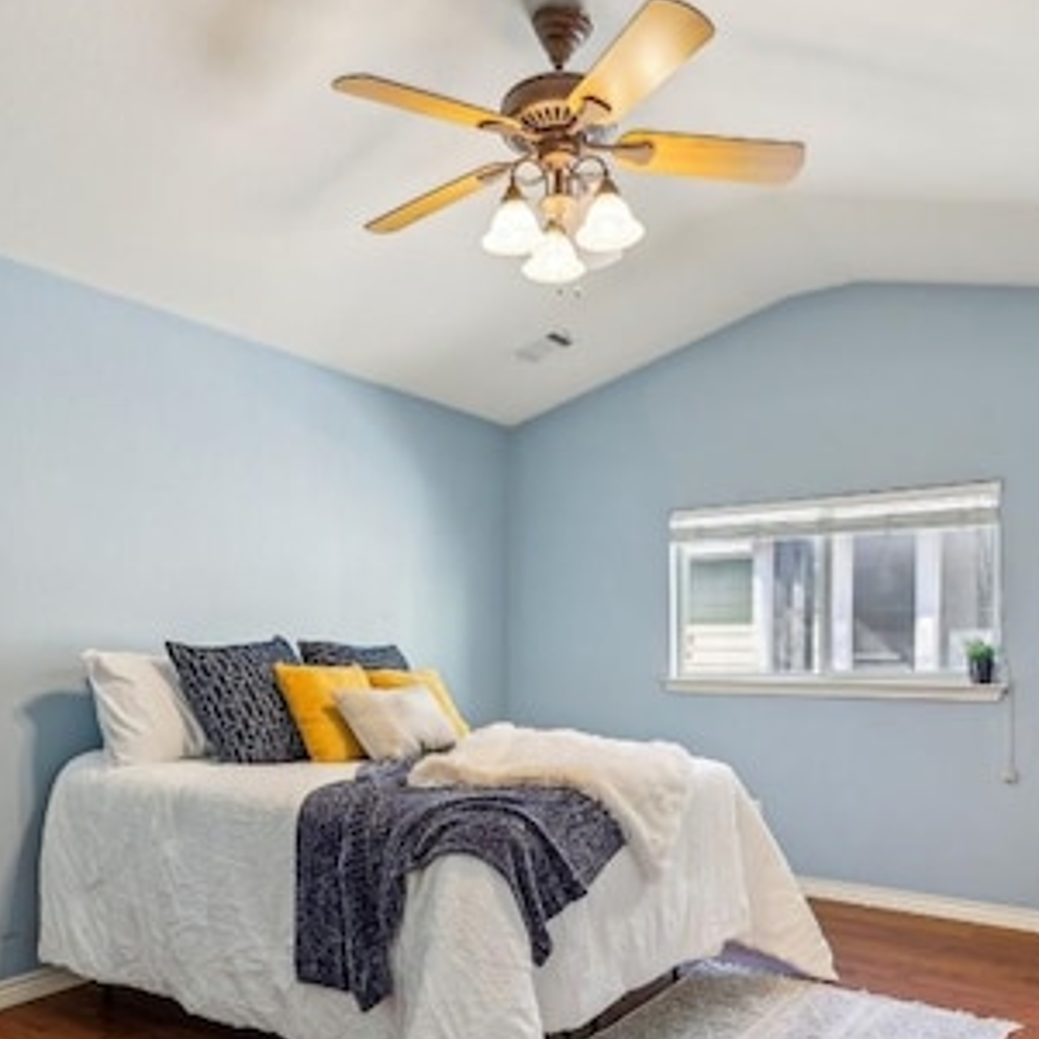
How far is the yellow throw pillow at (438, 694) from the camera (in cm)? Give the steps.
Edges: (366, 669), (470, 727)
Actual size ≈ 45.4 cm
Apparent size = √((470 - 366)² + (727 - 669)²) = 119 px
Focal length ≈ 960 px
Depth = focal length · actual size / apparent size = 960 · 45.4 / 119 = 366.3 cm
